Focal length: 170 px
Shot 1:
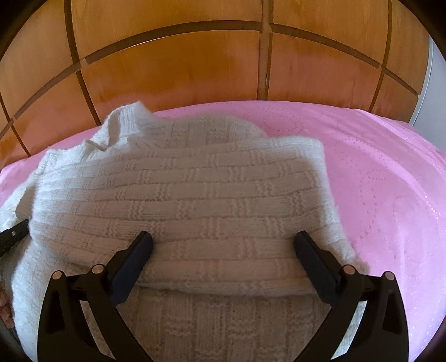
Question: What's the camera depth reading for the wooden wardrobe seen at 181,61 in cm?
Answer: 26.3 cm.

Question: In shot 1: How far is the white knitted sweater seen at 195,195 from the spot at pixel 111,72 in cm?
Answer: 33.5 cm.

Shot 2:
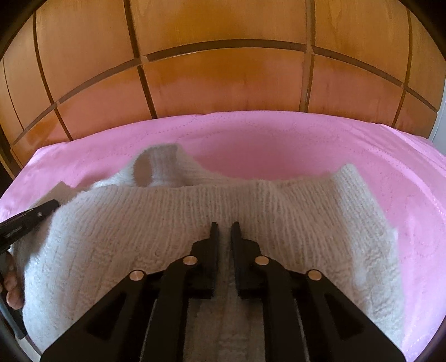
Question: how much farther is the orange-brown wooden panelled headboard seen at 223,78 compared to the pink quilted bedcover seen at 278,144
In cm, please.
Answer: 7.1 cm.

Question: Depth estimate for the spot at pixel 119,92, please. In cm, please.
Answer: 35.4 cm.

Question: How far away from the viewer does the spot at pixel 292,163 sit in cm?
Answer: 24.2 cm.

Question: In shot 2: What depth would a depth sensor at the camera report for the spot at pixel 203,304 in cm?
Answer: 8.8 cm.

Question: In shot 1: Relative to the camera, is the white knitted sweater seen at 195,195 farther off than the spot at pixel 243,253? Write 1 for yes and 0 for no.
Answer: 1

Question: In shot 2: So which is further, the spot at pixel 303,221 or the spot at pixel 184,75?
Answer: The spot at pixel 184,75.

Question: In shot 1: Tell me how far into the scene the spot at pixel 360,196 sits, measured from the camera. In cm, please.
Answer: 15.5 cm.

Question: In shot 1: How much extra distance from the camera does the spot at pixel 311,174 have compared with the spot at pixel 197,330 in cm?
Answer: 5.9 cm.

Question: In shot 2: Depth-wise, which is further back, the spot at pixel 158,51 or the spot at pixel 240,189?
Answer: The spot at pixel 158,51.

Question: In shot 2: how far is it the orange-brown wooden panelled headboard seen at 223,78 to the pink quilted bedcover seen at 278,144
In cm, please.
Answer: 21.7 cm.

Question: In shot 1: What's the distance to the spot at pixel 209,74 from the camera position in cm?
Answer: 29.4 cm.

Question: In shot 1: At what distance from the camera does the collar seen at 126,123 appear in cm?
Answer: 19.7 cm.

